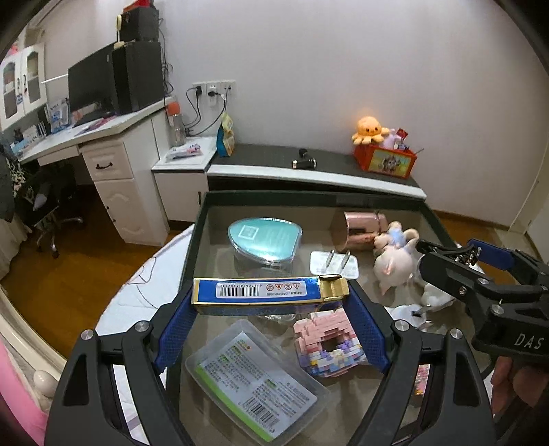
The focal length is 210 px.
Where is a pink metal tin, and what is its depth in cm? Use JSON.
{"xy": [360, 227], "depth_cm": 20.4}
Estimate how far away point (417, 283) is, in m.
0.195
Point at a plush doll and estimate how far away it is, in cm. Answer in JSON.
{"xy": [394, 260], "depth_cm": 16.9}
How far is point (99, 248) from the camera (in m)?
1.052
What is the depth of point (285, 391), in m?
0.103
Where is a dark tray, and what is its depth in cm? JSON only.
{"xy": [274, 198], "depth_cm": 21.9}
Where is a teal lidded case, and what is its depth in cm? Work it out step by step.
Pixel: (264, 236)
Edges: (233, 246), (298, 246)
Size in the image = 298 - 233 = 65 px
Actual size: about 5.9 cm
Distance = focal length * actual size / size in the image = 210 * 5.9 / 65 = 19.1 cm
